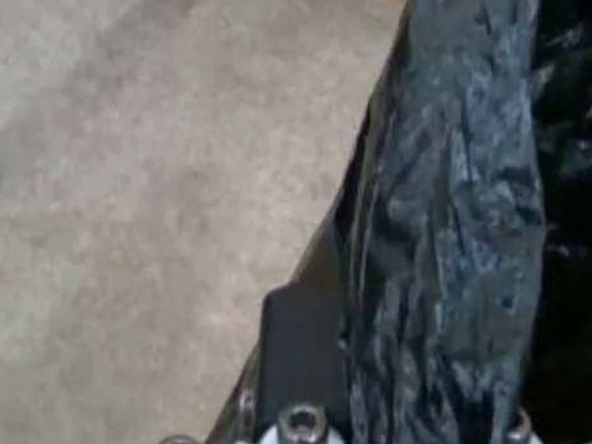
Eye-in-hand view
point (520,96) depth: 4.3 inches
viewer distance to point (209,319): 19.7 inches
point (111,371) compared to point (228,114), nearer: Point (111,371)
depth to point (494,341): 3.8 inches
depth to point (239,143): 24.8 inches
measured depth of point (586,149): 7.4 inches
